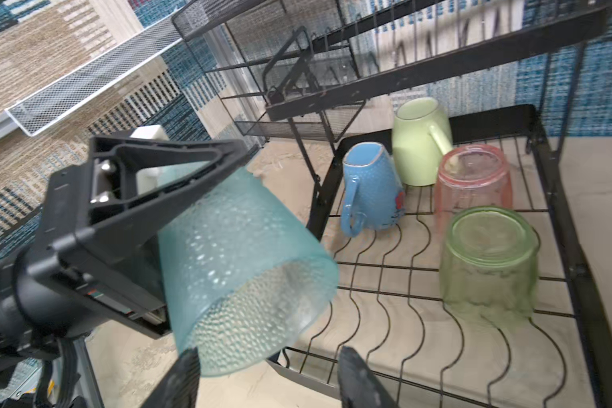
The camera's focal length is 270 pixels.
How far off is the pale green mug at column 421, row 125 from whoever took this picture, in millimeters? roughly 376 mm
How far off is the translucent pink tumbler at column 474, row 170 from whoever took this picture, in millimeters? roughly 298 mm
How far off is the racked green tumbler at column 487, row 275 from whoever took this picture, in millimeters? roughly 239 mm
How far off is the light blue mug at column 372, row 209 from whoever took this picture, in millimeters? roughly 389 mm
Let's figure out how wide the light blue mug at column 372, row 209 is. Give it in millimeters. roughly 85 mm
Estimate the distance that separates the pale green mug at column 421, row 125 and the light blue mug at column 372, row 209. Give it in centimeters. roughly 12.5 cm
